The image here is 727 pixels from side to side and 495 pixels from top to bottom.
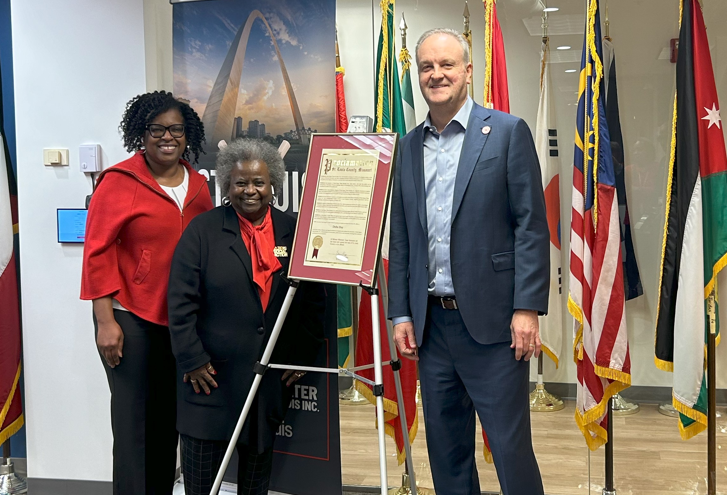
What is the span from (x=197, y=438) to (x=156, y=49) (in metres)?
1.74

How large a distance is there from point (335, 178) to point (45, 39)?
5.37ft

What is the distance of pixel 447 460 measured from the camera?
2145 millimetres

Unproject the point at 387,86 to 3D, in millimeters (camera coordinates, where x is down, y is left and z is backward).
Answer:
(-680, -100, -2793)

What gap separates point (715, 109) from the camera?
251cm

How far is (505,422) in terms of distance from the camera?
78.9 inches

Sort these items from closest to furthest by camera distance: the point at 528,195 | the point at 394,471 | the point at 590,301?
the point at 528,195, the point at 590,301, the point at 394,471

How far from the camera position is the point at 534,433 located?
9.70 ft

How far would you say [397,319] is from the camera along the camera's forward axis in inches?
85.8

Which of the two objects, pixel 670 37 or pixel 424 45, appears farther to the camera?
pixel 670 37

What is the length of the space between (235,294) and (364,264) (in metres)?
0.53

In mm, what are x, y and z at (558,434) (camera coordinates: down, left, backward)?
(836, -870, -2939)

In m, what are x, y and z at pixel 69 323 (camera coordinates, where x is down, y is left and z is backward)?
(0.35, 1.34, -3.01)

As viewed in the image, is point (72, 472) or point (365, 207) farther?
point (72, 472)

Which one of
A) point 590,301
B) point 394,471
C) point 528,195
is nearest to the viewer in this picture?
point 528,195

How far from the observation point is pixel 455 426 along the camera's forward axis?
215 cm

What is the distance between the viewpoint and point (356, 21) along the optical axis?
2.99m

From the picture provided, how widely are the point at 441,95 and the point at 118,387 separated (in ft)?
5.21

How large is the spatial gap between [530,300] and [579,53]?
137cm

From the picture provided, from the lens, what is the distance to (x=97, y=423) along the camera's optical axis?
302 centimetres

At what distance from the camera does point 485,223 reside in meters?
1.98

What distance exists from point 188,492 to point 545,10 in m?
2.42

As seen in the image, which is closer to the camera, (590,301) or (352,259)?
(352,259)
